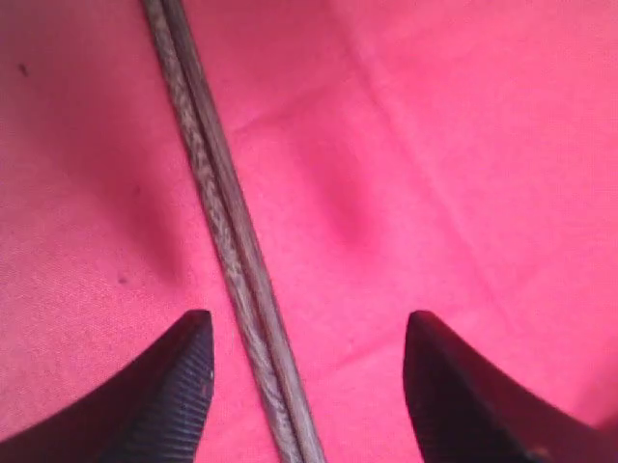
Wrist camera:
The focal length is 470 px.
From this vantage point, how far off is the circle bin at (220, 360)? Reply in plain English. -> I don't see any circle bin in this image.
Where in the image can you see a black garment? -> I don't see any black garment in this image.
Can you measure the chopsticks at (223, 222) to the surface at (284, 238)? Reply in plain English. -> The vector from the chopsticks at (223, 222) to the surface at (284, 238) has a length of 17 millimeters.
